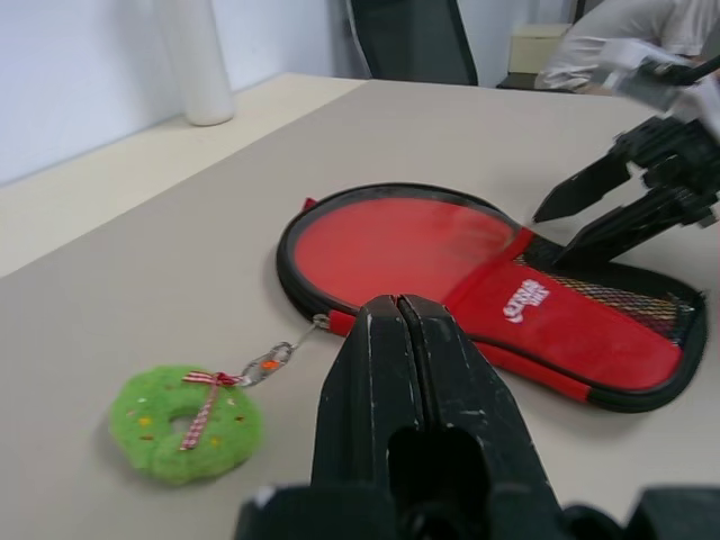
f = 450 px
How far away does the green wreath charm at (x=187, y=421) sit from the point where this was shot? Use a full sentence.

In camera coordinates, the green wreath charm at (x=187, y=421) has a depth of 22.1 centimetres.

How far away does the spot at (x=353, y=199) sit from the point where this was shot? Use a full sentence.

In camera coordinates, the spot at (x=353, y=199) has a depth of 38.7 centimetres.

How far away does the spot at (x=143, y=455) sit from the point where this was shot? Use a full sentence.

In camera coordinates, the spot at (x=143, y=455) has a depth of 20.0 centimetres.

